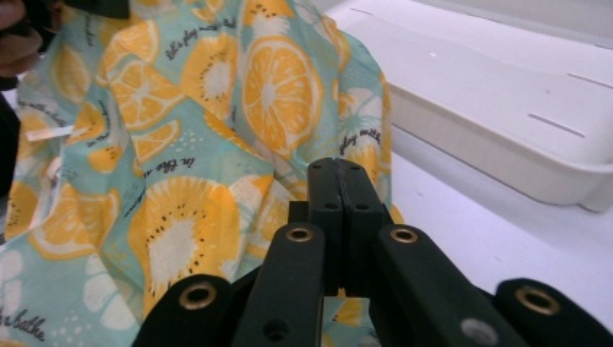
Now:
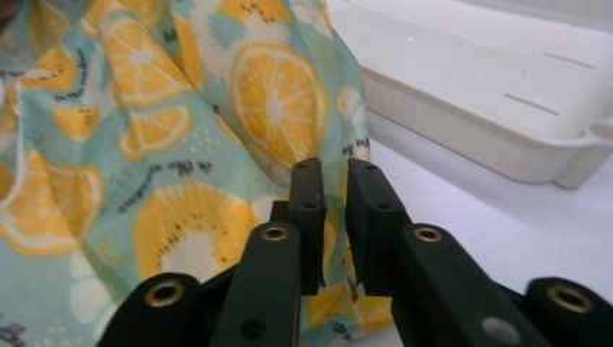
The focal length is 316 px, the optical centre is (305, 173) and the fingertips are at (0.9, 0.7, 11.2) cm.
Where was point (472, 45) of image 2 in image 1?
[495, 63]
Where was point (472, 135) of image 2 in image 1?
[498, 155]
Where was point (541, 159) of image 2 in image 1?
[567, 183]
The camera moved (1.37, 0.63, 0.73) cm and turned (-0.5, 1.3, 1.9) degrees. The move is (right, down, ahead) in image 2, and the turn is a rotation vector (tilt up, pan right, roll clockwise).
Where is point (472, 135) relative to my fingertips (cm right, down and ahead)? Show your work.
Match in image 1: (498, 155)
Lens distortion: small
With the camera's turn undone = (498, 155) rotated by (0.5, -1.3, -1.9) degrees = (488, 146)
Parallax in x = 488 − 472 = 16 px
Pixels from centre = 488 − 305 = 183 px
Depth = (focal length × move right − pixels from centre × move ahead) ÷ parallax = (316 × 1.37 − 183 × 0.73) ÷ 16 = (432.92 − 133.59) ÷ 16 = 299.33 ÷ 16 = 18.7 cm
Right of the camera = (x − centre x) × depth ÷ focal length = (472 − 305) × 18.7 ÷ 316 = 9.9 cm
Down from the camera = (y − centre y) × depth ÷ focal length = (135 − 173) × 18.7 ÷ 316 = -2.2 cm
Offset = (right, down, depth) − fingertips = (9.9, -2.2, 18.7) − (0.9, 0.7, 11.2) = (9.0, -2.9, 7.5) cm
Between the fingers? no
